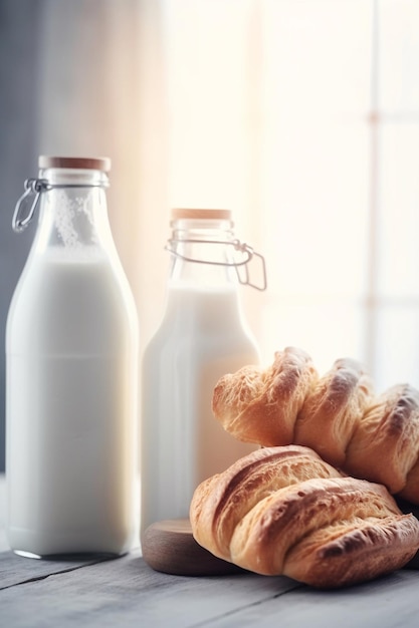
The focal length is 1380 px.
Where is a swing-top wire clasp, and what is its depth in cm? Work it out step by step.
Pixel: (233, 263)
Edges: (168, 241), (265, 271)
Size in the image = sqrt((265 - 168)^2 + (271 - 241)^2) = 102 px
True size: about 7.0 cm
Depth = focal length * true size / size in the image = 1380 * 7.0 / 102 = 94.7 cm
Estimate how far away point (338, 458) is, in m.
0.851
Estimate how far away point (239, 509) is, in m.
0.795
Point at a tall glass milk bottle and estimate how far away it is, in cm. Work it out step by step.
Pixel: (69, 371)
Edges: (69, 158), (69, 552)
Size in the image = 552 - 158 = 394 px
True size: about 25.7 cm
Depth = focal length * true size / size in the image = 1380 * 25.7 / 394 = 90.0 cm
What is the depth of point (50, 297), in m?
0.891
